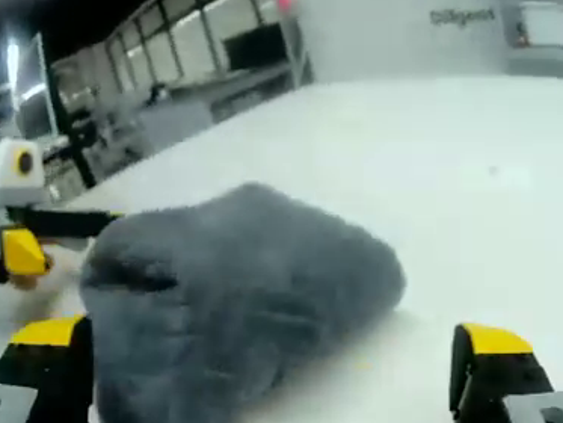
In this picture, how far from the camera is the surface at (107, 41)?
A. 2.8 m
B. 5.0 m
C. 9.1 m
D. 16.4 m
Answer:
B.
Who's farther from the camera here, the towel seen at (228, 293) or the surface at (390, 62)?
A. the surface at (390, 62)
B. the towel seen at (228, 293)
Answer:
A.
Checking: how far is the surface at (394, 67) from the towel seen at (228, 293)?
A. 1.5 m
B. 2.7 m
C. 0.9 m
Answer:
B.
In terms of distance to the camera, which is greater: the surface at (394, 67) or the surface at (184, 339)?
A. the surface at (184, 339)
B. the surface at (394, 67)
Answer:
B.
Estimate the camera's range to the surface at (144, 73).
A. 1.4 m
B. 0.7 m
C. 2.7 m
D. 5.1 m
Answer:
D.
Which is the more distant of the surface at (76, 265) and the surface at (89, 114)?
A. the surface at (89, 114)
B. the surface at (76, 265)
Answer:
A.
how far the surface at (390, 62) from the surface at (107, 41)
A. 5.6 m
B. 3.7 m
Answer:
A.
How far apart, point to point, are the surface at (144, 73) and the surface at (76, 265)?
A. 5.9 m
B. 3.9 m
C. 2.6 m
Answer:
A.
